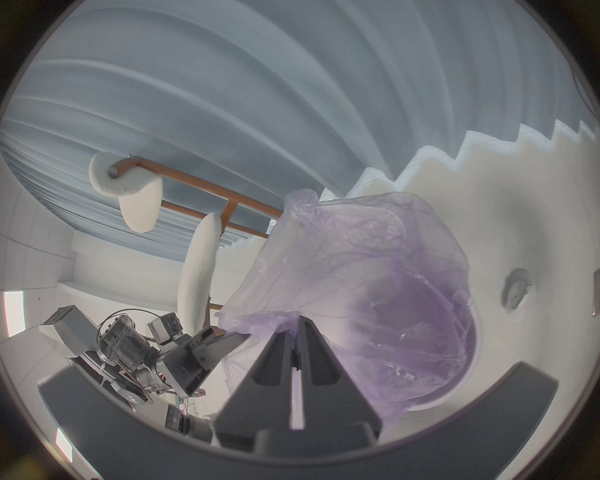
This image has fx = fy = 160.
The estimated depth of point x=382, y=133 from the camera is 329 mm.
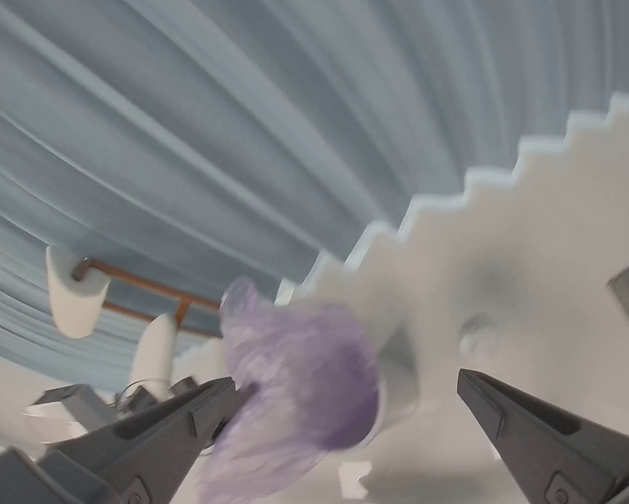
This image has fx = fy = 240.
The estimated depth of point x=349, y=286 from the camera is 785 mm.
